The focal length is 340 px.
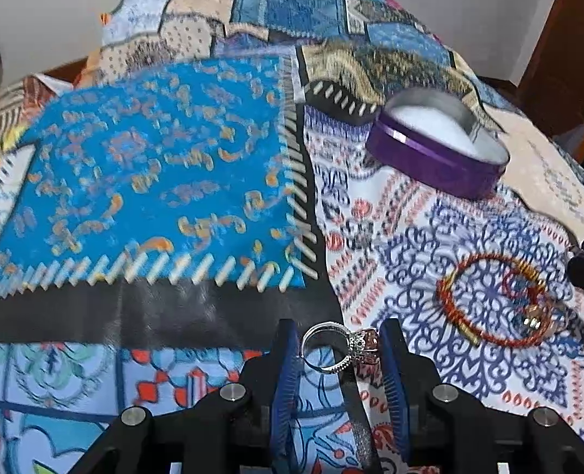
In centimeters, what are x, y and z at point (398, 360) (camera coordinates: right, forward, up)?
(3.0, 8.9, -3.6)

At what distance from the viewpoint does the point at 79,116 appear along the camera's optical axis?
0.224 metres

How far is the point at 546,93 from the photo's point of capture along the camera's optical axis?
4.925ft

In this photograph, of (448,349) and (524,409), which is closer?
(524,409)

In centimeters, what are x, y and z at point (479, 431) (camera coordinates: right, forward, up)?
(4.0, 5.6, -4.3)

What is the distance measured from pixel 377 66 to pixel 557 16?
2101mm

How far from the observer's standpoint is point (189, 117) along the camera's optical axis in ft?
0.793

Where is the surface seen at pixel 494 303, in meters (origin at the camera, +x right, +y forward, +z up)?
(0.105, 0.151, -0.035)

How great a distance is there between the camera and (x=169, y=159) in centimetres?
19.5

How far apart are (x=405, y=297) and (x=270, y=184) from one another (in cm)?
9.8

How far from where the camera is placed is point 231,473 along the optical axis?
55 mm

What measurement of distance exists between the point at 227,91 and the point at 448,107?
19.1 centimetres

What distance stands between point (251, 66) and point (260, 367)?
285 millimetres

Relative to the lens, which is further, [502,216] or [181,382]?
[502,216]

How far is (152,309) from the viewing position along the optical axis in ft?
0.424

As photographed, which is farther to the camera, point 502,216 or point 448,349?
point 502,216

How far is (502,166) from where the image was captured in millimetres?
189

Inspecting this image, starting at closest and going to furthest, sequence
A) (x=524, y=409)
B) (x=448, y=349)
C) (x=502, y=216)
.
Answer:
(x=524, y=409), (x=448, y=349), (x=502, y=216)

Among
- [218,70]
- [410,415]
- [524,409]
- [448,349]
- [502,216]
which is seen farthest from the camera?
[218,70]

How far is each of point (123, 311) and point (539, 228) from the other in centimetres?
23.1

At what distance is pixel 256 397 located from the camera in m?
0.079

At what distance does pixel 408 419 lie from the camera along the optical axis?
2.68 inches

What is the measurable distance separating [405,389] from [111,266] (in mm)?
128
